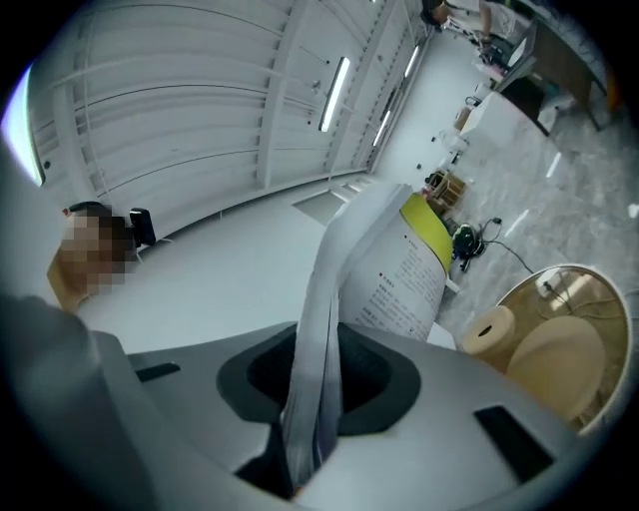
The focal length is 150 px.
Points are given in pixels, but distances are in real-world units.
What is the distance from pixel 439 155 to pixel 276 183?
582.6 cm

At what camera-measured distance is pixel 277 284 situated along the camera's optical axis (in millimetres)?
1360

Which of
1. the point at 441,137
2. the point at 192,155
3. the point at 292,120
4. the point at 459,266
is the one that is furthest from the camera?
the point at 441,137

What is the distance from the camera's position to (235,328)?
99.1 centimetres

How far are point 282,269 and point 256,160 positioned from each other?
164.3 centimetres

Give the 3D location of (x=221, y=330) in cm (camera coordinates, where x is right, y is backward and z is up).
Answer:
(-75.5, -94.4, -62.3)

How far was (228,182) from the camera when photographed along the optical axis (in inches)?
68.84

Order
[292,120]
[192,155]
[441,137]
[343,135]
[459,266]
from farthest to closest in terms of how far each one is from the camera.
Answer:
[441,137]
[343,135]
[292,120]
[459,266]
[192,155]

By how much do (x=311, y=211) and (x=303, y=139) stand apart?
1332mm

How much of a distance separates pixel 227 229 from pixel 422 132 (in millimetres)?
6644

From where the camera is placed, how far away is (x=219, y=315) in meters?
1.015

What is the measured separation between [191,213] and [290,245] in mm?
1244

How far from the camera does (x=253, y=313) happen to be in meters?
1.114

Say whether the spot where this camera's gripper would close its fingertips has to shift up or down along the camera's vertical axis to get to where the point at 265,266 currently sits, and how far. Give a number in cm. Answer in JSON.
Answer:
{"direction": "down", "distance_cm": 12.7}

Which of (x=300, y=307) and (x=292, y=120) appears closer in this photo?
(x=300, y=307)

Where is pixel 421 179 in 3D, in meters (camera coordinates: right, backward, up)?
(3.887, -4.843, 2.686)

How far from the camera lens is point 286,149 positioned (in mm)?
2214

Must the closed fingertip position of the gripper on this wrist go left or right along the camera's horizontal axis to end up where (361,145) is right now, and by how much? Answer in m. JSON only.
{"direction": "right", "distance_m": 1.341}

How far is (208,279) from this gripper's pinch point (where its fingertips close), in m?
1.500

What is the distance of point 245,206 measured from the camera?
6.811 ft

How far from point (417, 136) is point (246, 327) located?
6986 millimetres

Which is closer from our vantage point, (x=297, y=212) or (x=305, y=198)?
(x=297, y=212)

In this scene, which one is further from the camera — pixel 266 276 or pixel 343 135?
pixel 343 135

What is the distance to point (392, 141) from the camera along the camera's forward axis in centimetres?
467.2

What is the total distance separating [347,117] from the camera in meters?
2.594

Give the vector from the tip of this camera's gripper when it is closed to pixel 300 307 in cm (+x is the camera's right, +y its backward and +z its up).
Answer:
(-17.1, -115.6, -46.2)

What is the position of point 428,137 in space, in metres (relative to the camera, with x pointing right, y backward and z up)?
(3.886, -3.957, 4.018)
